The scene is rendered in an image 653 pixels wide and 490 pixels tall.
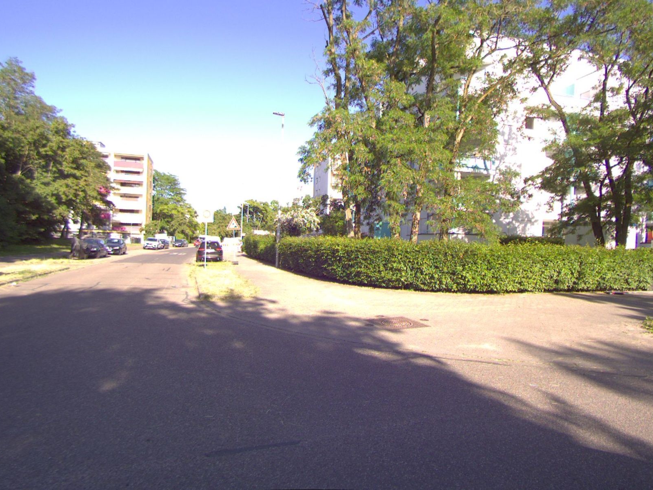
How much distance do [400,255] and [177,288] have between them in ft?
23.5

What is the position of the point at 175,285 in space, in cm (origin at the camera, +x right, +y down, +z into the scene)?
(-519, 133, 1357)

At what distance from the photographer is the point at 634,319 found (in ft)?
29.6

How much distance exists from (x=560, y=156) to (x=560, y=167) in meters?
0.59

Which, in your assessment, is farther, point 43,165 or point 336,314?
point 43,165

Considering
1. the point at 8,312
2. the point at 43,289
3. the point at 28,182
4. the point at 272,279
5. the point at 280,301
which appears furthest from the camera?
the point at 28,182

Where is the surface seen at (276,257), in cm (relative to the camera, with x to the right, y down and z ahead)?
(-291, 70, 2347)

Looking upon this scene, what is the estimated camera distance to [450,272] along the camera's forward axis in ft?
41.1

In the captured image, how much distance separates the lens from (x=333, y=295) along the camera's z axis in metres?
11.4

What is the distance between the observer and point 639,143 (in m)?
19.5

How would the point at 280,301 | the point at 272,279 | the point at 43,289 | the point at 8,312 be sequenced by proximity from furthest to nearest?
the point at 272,279 → the point at 43,289 → the point at 280,301 → the point at 8,312

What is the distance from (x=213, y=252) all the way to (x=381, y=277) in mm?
17733

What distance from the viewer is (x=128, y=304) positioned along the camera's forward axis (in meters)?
9.34

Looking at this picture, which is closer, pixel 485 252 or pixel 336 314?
pixel 336 314

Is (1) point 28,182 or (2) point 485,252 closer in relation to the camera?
(2) point 485,252

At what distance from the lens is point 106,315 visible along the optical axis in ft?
25.5

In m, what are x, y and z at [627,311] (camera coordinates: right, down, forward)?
(7.20, 1.54, 9.89)

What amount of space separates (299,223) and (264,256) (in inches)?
840

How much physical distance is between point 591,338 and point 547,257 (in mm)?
6269

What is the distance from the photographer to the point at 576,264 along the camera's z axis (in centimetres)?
1367

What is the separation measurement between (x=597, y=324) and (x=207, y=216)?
16.6m

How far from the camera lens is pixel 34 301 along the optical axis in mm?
9040

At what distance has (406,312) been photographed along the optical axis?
9.10 m
